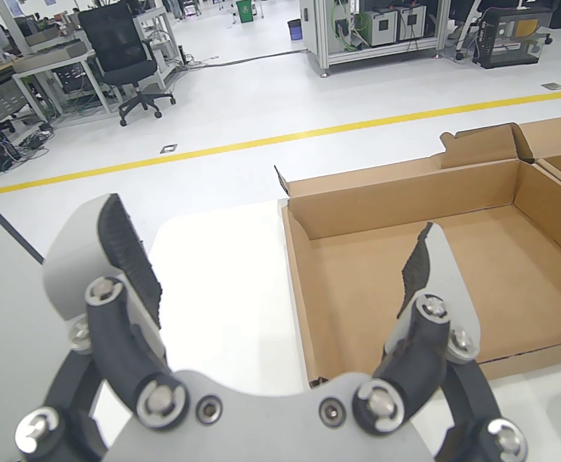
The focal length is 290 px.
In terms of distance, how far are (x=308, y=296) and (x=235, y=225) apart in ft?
0.71

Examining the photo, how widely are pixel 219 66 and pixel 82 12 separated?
167.5 cm

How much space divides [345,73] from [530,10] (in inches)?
63.17

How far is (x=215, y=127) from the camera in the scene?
7.771 feet

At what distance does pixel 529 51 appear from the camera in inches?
92.95

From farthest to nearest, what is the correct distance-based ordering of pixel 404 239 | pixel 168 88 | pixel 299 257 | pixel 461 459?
1. pixel 168 88
2. pixel 404 239
3. pixel 299 257
4. pixel 461 459

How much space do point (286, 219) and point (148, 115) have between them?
304.3cm

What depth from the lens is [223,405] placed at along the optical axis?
0.06 meters

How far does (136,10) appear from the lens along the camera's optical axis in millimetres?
2866

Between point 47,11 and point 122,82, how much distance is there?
2227mm

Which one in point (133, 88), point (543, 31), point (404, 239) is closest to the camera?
point (404, 239)

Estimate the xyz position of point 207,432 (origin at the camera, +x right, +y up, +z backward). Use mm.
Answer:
(-15, -40, -59)

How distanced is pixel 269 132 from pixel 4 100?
307.6 cm

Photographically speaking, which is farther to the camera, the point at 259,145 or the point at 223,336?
the point at 259,145

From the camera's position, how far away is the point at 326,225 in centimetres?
40.2

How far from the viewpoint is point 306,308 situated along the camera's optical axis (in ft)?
0.87

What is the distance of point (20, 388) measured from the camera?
43.6 centimetres

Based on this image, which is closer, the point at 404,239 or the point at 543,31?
the point at 404,239

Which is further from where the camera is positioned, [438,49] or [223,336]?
[438,49]

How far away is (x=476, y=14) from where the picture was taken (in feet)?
8.29

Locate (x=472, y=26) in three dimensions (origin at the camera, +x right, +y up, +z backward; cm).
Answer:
(185.0, 195.6, -258.8)

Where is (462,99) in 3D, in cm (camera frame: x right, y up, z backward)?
(135.9, 97.8, -208.3)

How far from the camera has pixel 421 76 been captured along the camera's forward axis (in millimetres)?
2454
